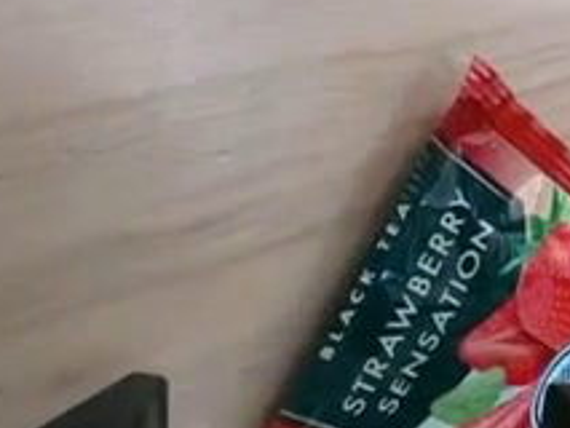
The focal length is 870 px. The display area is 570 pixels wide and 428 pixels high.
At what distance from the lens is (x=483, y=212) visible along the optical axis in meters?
0.105

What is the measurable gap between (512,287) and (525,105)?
23 mm

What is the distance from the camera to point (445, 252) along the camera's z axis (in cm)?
10.3

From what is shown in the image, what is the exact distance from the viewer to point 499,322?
0.112m

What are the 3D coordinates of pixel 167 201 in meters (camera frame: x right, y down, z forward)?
(-0.011, -0.001, 0.080)

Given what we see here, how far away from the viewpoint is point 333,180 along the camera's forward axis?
0.090 meters

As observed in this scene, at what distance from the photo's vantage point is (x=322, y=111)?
0.087 metres

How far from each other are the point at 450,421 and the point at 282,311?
3.5 cm

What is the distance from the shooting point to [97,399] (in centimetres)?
8.6

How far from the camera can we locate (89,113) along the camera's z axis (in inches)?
2.89

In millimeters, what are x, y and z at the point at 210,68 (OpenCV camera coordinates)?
(-7, -13, 78)

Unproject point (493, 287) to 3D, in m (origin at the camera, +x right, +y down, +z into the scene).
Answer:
(0.026, 0.009, 0.109)

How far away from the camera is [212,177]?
0.082 meters

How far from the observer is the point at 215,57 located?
0.256 feet

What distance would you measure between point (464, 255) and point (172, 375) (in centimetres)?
3.9
